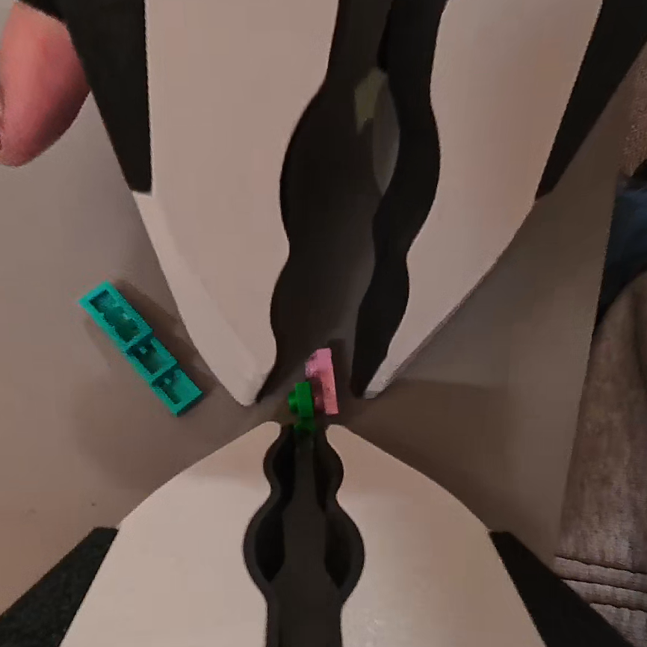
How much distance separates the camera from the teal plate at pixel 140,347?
13.7 cm
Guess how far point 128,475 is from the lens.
13.2 cm
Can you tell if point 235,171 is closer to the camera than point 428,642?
no
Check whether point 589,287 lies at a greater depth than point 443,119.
yes
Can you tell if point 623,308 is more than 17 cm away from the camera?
yes
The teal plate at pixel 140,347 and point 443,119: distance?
7.6 cm
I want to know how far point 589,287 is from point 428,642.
13.9 cm
